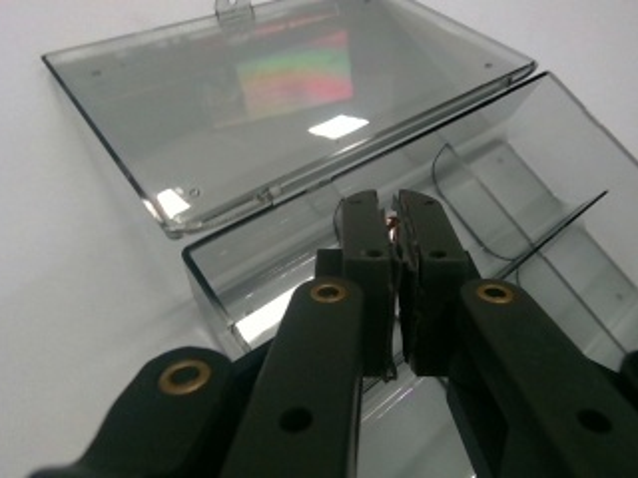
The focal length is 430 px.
<question>Is the surface at (308, 166) nearer to the camera than the surface at (148, 70), or the other way round?</question>
<answer>surface at (308, 166)</answer>
<question>Quick one: depth of the surface at (323, 303)? In cm, please. Digits only.</question>
<answer>7.4</answer>
<question>Range to the surface at (138, 132)? In cm, please. Digits only.</question>
<answer>16.2</answer>
<question>does the camera sit more than 5.8 centimetres from the surface at (473, 281)</question>
<answer>Yes.</answer>
